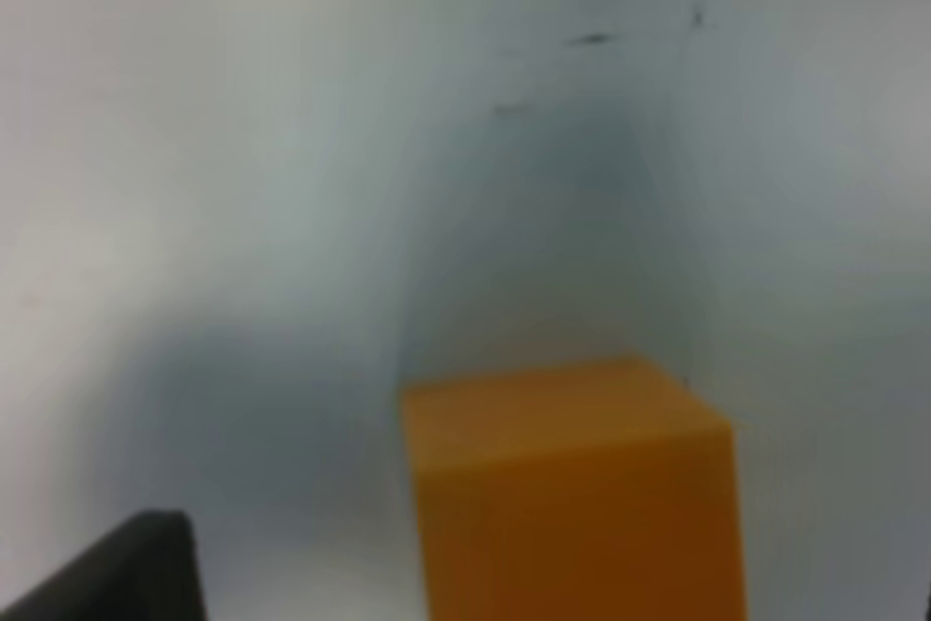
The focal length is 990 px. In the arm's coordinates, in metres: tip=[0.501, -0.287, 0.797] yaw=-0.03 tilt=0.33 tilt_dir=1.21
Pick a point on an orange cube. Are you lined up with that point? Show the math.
Orange cube: at (578, 509)
Where the gripper would land: (545, 546)
Error right in the picture ≈ 0.002 m
Error up in the picture ≈ 0.006 m
Picture right, in the arm's axes = (cos(yaw), sin(yaw)) = (cos(-0.03), sin(-0.03)) = (1.000, -0.030)
Picture up, in the arm's axes = (-sin(yaw), cos(yaw)) = (0.030, 1.000)
Move = error right * picture right + error up * picture up = 0.002 * (1.000, -0.030) + 0.006 * (0.030, 1.000) = (0.002, 0.006) m
Goal = tip + move = (0.501, -0.287) + (0.002, 0.006) = (0.503, -0.281) m
Distance to move = sqrt(0.002^2 + 0.006^2) = 0.006 m
Lined up (within 0.02 m)? 0.006 < 0.02, so yes
